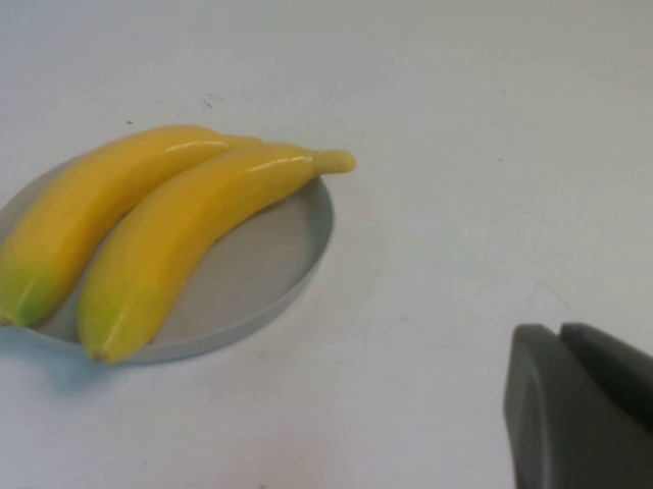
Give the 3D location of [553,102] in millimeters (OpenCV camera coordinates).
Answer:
(176, -120, 480)

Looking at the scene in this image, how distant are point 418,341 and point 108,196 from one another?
0.19 meters

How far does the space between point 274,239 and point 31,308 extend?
0.13m

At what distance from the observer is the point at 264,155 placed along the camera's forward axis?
36.2cm

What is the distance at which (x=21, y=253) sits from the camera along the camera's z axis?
12.18 inches

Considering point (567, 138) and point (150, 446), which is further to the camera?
point (567, 138)

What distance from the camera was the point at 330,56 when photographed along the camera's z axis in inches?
21.70

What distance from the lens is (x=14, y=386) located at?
28.7 cm

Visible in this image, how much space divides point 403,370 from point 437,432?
3.5 centimetres

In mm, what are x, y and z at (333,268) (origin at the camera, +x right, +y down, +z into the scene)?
(5, 6, 343)

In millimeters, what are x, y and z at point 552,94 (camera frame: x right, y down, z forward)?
(179, -129, 490)

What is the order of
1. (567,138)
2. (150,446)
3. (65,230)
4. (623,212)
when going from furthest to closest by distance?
(567,138) > (623,212) > (65,230) > (150,446)

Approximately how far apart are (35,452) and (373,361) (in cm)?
15.2

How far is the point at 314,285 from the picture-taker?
1.092ft

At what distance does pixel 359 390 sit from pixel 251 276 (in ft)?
0.30

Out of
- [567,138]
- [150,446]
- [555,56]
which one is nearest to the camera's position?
[150,446]

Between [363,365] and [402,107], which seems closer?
[363,365]

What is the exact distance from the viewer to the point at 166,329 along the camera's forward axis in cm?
30.9

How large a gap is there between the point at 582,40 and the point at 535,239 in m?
0.30

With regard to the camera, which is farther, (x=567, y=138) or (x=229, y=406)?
(x=567, y=138)

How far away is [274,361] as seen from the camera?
0.29m

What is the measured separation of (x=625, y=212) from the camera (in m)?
0.38

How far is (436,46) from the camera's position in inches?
22.13
